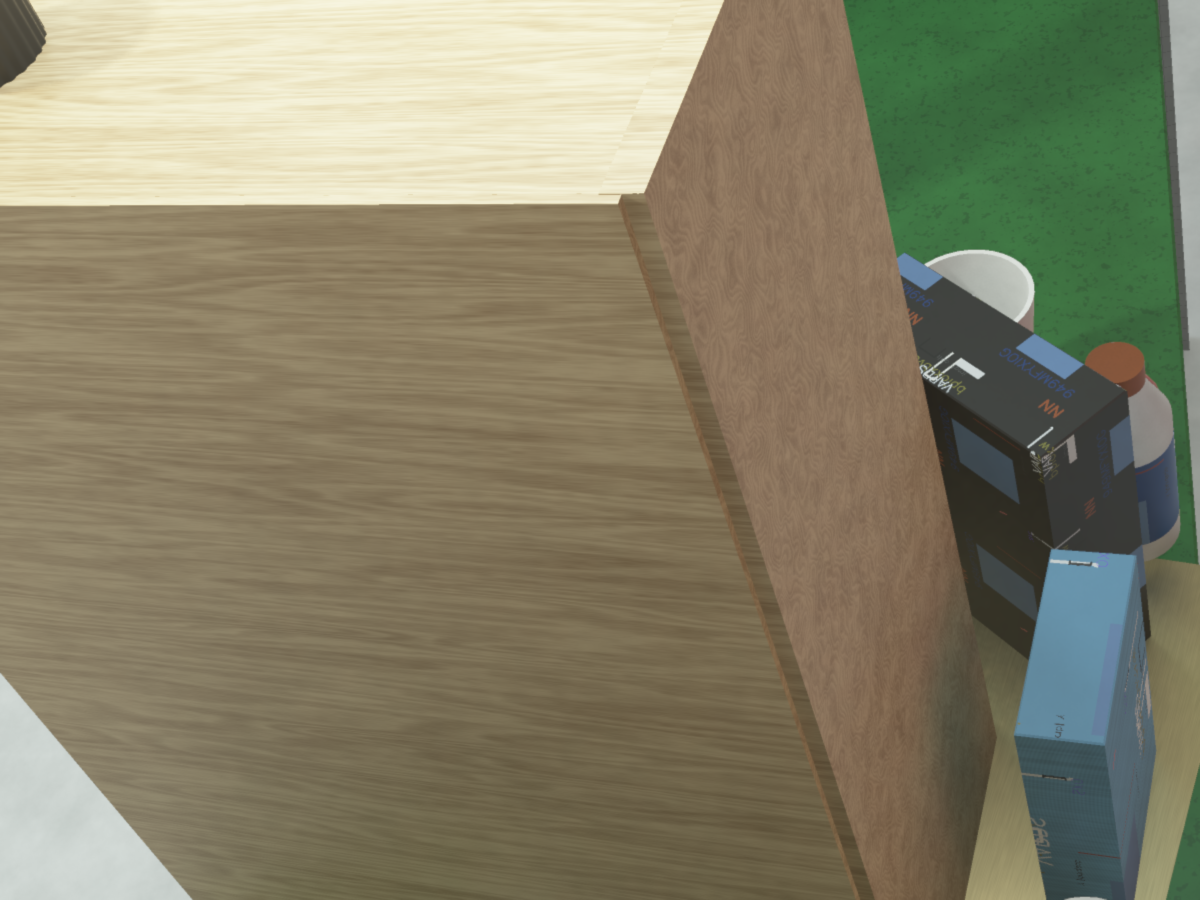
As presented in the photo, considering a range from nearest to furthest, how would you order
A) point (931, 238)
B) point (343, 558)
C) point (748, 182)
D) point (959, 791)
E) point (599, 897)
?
1. point (748, 182)
2. point (343, 558)
3. point (599, 897)
4. point (959, 791)
5. point (931, 238)

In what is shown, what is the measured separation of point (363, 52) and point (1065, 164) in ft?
2.669

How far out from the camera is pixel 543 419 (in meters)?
0.591

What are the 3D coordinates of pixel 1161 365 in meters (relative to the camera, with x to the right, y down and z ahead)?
(0.345, -0.052, 1.154)

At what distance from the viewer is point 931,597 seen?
33.40 inches

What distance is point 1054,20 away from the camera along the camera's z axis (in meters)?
1.409

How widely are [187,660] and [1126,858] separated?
446 mm

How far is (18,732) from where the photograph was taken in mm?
2083

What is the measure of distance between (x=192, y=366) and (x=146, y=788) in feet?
1.152

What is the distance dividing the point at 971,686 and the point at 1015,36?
25.50 inches

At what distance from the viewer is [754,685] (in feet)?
2.209

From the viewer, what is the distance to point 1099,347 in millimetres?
992

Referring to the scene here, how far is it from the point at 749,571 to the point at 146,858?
1.440 m

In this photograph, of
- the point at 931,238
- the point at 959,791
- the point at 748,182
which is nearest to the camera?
the point at 748,182

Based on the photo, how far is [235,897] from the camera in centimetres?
98.3

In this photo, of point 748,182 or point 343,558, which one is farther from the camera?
point 343,558

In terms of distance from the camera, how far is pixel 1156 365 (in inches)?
45.46

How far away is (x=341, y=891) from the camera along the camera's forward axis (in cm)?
93.4

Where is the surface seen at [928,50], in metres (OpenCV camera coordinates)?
(0.250, -0.303, 1.426)

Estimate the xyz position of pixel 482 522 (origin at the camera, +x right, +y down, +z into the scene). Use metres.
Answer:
(-0.040, 0.025, 0.645)

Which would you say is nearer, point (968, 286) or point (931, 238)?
point (968, 286)

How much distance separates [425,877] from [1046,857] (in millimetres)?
294

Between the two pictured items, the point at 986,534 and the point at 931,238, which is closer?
the point at 986,534
